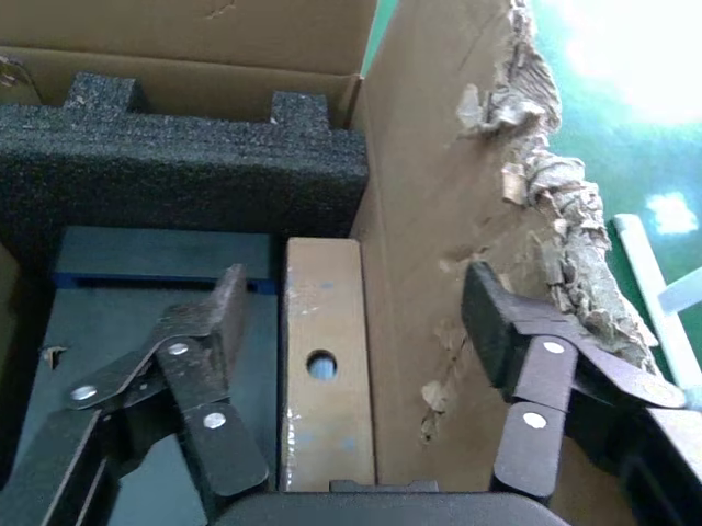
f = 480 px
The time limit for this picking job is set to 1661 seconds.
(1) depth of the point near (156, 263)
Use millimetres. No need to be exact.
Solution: About 343 mm.
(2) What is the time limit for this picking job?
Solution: 1661 seconds
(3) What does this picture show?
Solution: A black two-fingered gripper reaches over an open cardboard box with a torn edge, which holds black foam, a flat grey-blue item and a tan strip with a round hole.
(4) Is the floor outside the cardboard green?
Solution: Yes, it is green.
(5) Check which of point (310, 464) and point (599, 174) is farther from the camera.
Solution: Point (599, 174).
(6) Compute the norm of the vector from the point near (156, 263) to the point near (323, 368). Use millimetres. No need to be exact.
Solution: About 147 mm.
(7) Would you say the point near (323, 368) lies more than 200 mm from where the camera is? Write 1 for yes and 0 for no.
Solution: 1
